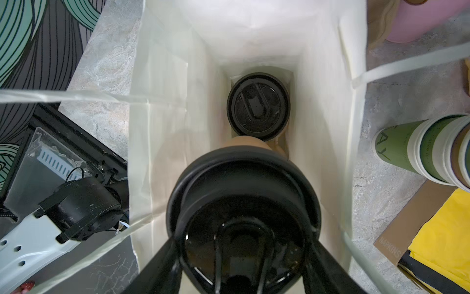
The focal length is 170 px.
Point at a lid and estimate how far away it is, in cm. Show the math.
Location: (258, 103)
Endpoints: (227, 98), (289, 113)
Apparent size = √((289 − 227)² + (113 − 98)²) = 64 px
True size ≈ 8.3 cm
Depth = focal length × true size / apparent size = 170 × 8.3 / 64 = 22.0 cm
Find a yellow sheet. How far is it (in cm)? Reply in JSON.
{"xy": [433, 245], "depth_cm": 28.8}
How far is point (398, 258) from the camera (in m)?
0.28
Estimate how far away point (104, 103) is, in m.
0.39
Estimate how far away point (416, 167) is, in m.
0.23
